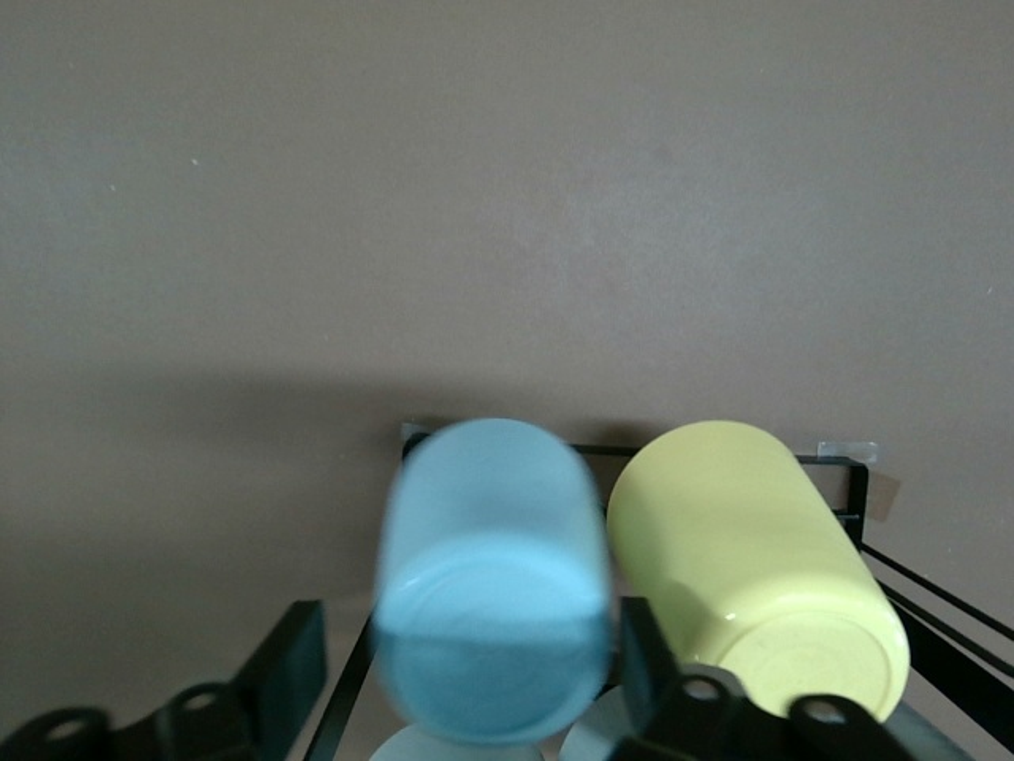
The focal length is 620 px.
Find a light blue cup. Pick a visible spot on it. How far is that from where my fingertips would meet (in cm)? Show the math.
Where the fingertips would meet: at (473, 619), depth ≈ 16.4 cm
Light blue cup: at (495, 593), depth ≈ 14.1 cm
Ahead = object depth - fingertip depth = 14.1 - 16.4 = -2.3 cm
Right of the fingertips ≈ 0.6 cm
Down from the fingertips ≈ -1.5 cm
Total distance = √(ahead² + right² + down²) = √((-2.3)² + 0.6² + (-1.5)²) = 2.8 cm
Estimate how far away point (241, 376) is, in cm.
29.8
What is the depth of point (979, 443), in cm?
31.4
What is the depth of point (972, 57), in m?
0.291
